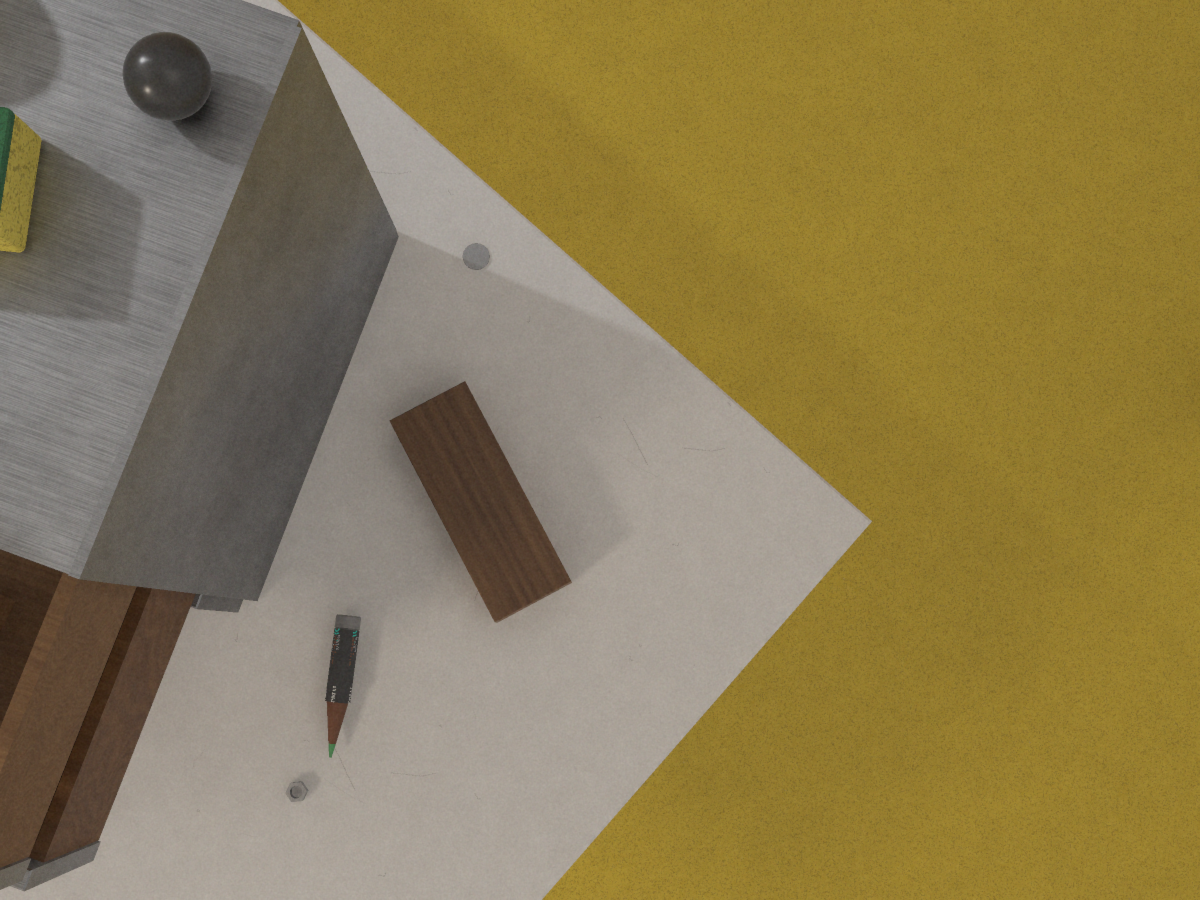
(1) For this image, determine the depth of the marker at (341, 674). Report lengths in mm.
Solution: about 1033 mm
(2) Between the ball at (167, 76) and the spot at (408, 411), how far is it (mm)?
Solution: about 396 mm
(3) Of the ball at (167, 76) and the nut at (290, 794), which is a longer way from the camera?
Solution: the nut
(4) I want to know how far the coin at (476, 256) is from the camera. Report lengths in mm.
Solution: about 1087 mm
(5) Compute the depth of the spot at (737, 868) in camera coordinates. Report lengths in mm.
Solution: about 1903 mm
(6) Along the viewing direction, how far away is the spot at (581, 869) (mm)?
Solution: about 1901 mm
